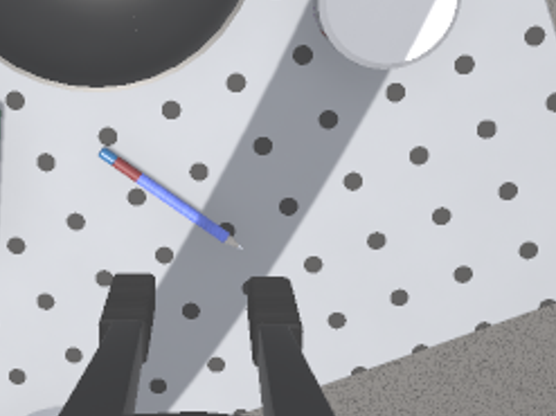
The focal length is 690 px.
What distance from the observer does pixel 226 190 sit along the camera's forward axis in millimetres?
480

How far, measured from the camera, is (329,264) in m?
0.505

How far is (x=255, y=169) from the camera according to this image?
0.476m

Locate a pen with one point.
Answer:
(167, 196)

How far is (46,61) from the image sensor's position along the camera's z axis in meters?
0.407

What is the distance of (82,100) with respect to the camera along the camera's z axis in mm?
450

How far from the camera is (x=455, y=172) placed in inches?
19.23
